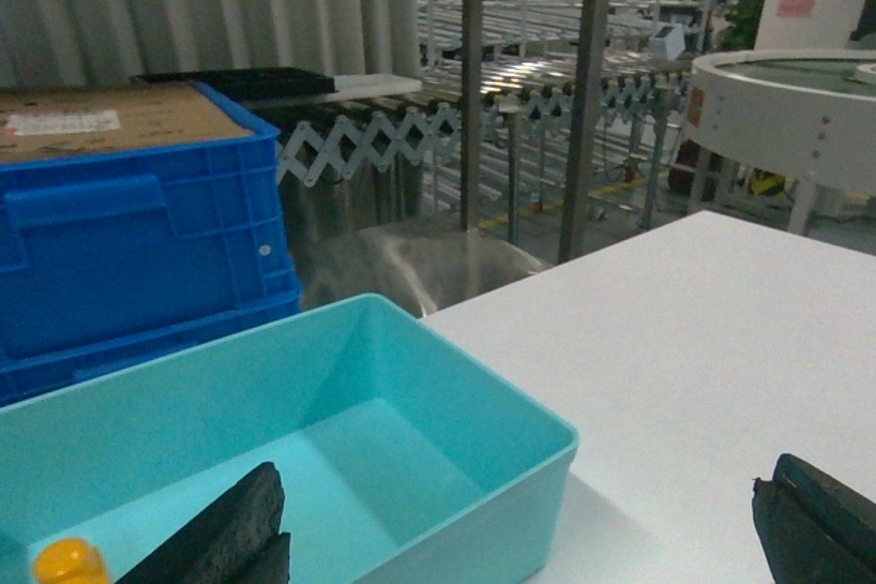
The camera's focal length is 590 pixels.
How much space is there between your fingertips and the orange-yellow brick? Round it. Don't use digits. Thirty-three centimetres
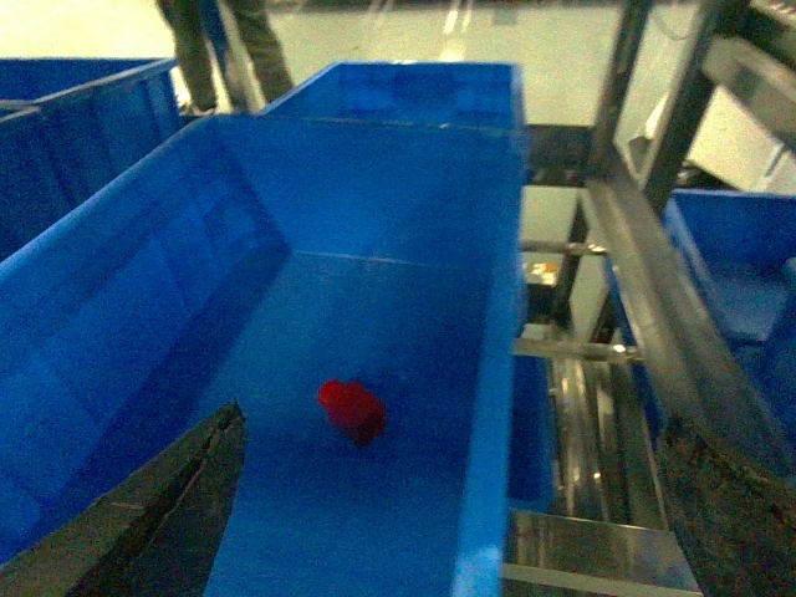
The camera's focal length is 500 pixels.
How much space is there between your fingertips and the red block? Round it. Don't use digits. Thirty centimetres
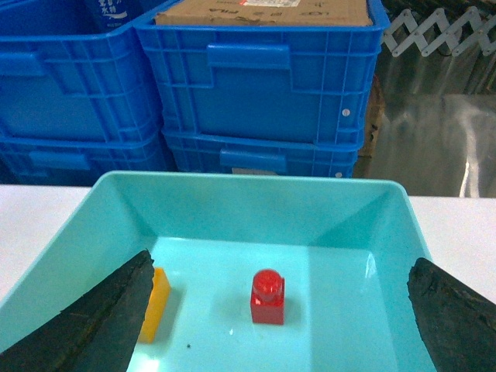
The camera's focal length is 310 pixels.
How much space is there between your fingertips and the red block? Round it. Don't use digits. Nineteen centimetres
